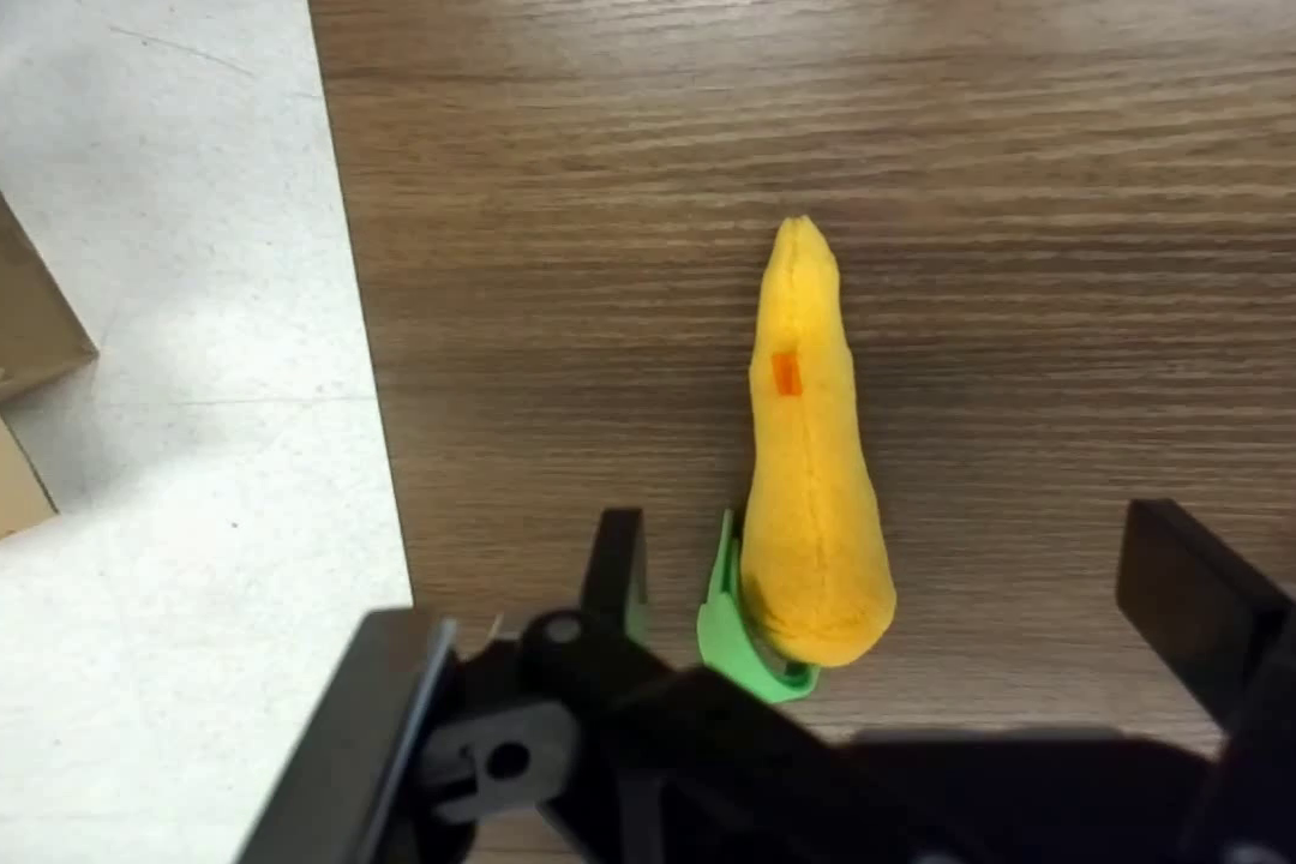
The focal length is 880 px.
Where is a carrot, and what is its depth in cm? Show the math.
Position in the image: (814, 481)
Opposite edges: (764, 275), (832, 668)
Apparent size = √((832 - 764)² + (668 - 275)²) = 399 px
True size ≈ 9.2 cm
Distance = focal length × true size / apparent size = 880 × 9.2 / 399 = 20.3 cm
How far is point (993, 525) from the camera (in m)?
0.264
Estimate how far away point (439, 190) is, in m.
0.247
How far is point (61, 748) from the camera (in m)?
1.320
